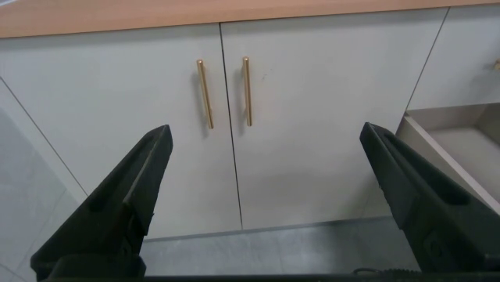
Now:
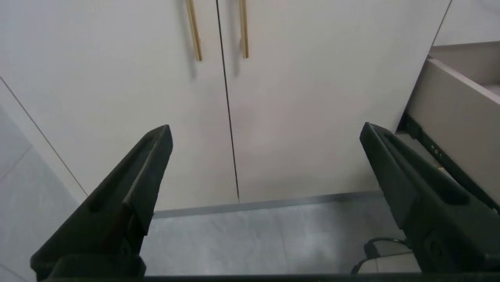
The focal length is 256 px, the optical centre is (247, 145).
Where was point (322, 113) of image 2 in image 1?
[314, 160]
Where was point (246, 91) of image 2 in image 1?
[249, 145]
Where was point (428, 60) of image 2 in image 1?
[404, 117]
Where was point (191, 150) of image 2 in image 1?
[200, 189]
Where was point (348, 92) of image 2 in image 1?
[337, 143]
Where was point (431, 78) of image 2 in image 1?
[408, 133]
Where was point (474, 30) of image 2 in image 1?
[442, 97]
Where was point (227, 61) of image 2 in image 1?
[234, 124]
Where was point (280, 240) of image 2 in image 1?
[278, 261]
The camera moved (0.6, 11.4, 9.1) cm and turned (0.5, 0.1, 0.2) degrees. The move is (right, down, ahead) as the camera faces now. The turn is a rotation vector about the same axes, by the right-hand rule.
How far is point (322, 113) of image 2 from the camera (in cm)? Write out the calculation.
Match in image 1: (314, 160)
Lens distortion: small
Corrected for the turn = (314, 160) rotated by (-0.5, -0.1, -0.2) degrees = (314, 162)
Parallax in y = 162 - 113 = 49 px
Pixels from centre = 162 - 145 = 17 px
Depth = (focal length × move down - pixels from centre × move ahead) / parallax = (256 × 11.4 - 17 × 9.1) / 49 = (2918.4 - 154.7) / 49 = 2763.7 / 49 = 56.4 cm
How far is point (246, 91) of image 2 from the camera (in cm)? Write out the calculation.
Match in image 1: (249, 145)
Lens distortion: small
Corrected for the turn = (249, 145) rotated by (-0.5, -0.1, -0.2) degrees = (249, 147)
Parallax in y = 147 - 91 = 56 px
Pixels from centre = 147 - 145 = 2 px
Depth = (focal length × move down - pixels from centre × move ahead) / parallax = (256 × 11.4 - 2 × 9.1) / 56 = (2918.4 - 18.2) / 56 = 2900.2 / 56 = 51.8 cm
